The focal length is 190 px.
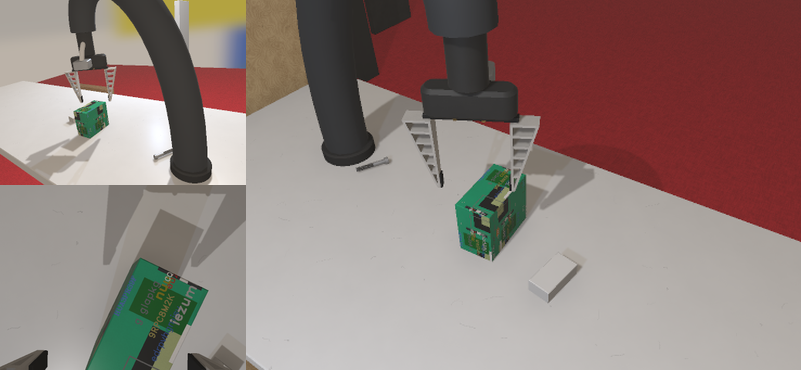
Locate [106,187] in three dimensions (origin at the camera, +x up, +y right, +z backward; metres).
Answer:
(0.104, -0.019, -0.218)

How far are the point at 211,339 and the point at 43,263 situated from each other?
0.216 meters

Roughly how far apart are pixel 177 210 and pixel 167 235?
3.2 centimetres

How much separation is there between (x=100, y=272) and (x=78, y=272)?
2.6cm

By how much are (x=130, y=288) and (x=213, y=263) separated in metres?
0.136

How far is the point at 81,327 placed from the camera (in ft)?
0.723

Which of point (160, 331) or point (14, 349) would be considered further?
point (14, 349)

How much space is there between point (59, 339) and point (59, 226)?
0.132 metres

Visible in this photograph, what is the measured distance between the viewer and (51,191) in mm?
217

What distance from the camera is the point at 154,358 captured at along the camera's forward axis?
0.439 ft

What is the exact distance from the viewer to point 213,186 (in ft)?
0.723

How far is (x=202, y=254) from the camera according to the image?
0.221 m

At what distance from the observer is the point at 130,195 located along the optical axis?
0.219 m

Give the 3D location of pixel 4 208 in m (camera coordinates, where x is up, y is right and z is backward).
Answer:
(0.080, -0.139, -0.217)

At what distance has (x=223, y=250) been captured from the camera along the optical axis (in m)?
0.222

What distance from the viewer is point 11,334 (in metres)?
0.219

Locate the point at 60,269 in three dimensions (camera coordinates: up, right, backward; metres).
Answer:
(0.009, -0.074, -0.219)

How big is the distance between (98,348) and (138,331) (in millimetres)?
31

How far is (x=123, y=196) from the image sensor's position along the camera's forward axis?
219 mm
